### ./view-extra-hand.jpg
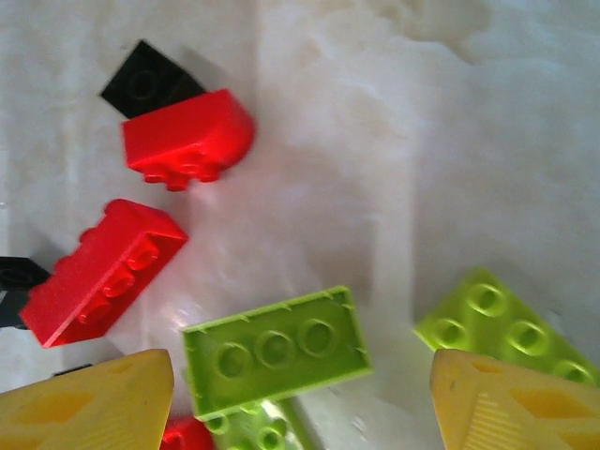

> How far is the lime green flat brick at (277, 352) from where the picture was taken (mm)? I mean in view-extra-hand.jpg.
Around 134 millimeters
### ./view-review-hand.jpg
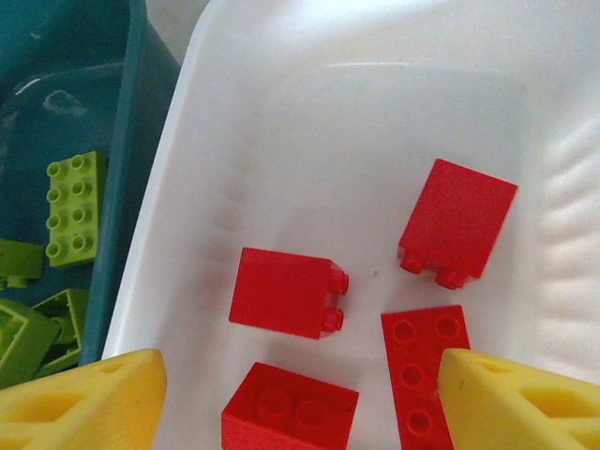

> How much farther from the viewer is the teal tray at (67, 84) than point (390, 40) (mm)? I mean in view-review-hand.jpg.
Around 73 millimeters
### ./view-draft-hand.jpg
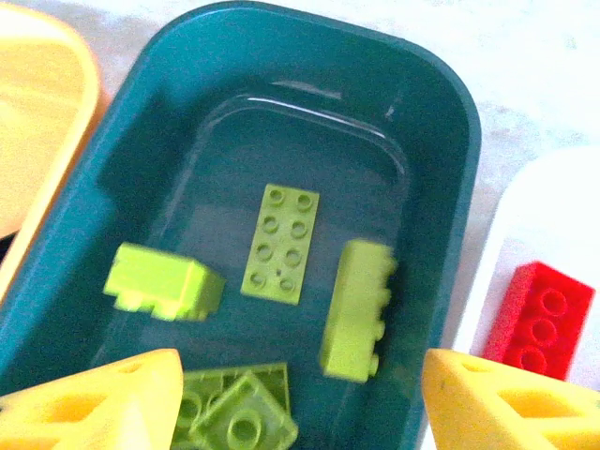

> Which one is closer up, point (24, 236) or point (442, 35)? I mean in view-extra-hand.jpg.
Point (442, 35)
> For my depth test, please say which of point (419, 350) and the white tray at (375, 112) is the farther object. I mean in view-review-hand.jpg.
The white tray at (375, 112)
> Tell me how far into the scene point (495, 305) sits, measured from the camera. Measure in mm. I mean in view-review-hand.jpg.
Around 157 millimeters
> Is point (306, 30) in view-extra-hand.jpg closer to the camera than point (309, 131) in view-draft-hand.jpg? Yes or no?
Yes
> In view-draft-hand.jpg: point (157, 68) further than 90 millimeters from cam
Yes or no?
Yes
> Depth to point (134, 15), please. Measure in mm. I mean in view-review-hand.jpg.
Around 155 millimeters
